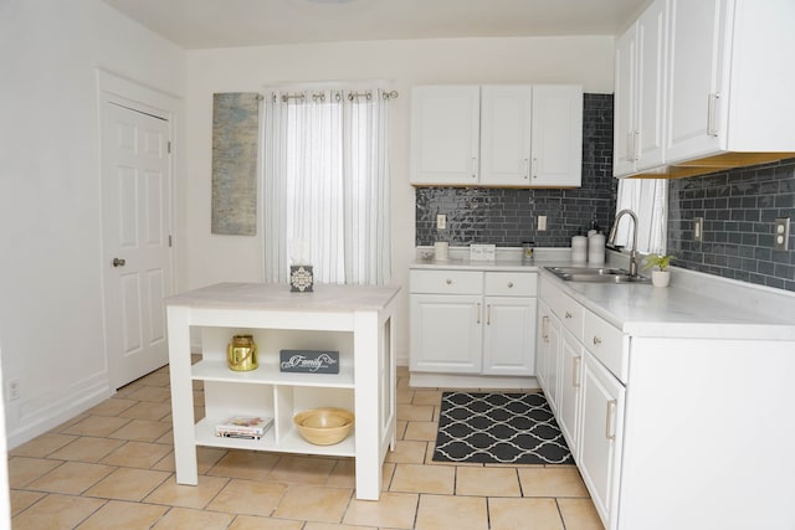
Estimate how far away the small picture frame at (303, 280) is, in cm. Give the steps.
Edges: (301, 264), (301, 292)
Real span: about 13.9 cm
Span in pixels = 292 - 264 = 28 px
Focal length: about 550 px
Depth = focal length * real span / span in pixels = 550 * 13.9 / 28 = 273.0 cm
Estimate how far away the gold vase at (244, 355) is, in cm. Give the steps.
Edges: (242, 334), (242, 371)
Real span: about 17.6 cm
Span in pixels = 371 - 334 = 37 px
Depth = focal length * real span / span in pixels = 550 * 17.6 / 37 = 261.6 cm
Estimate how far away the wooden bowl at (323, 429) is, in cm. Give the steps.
Edges: (294, 423), (353, 423)
Real span: about 28.8 cm
Span in pixels = 353 - 294 = 59 px
Depth = focal length * real span / span in pixels = 550 * 28.8 / 59 = 268.5 cm
